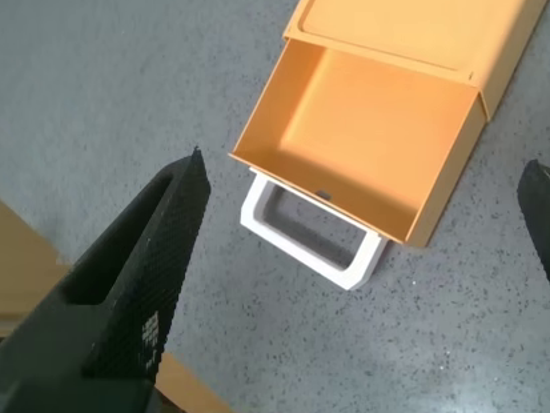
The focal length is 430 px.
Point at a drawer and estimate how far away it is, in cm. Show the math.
Pixel: (360, 135)
Edges: (284, 37), (482, 130)
Span in the image = sqrt((482 - 284)^2 + (130 - 37)^2) = 219 px
Real span ≈ 20.4 cm
Depth = focal length * real span / span in the image = 430 * 20.4 / 219 = 40.1 cm
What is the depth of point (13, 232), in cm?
103.6
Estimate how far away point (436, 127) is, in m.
0.395
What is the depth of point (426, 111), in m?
0.401
